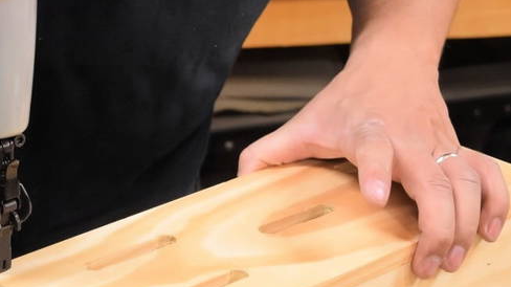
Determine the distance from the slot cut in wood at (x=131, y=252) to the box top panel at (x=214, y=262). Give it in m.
0.042 m
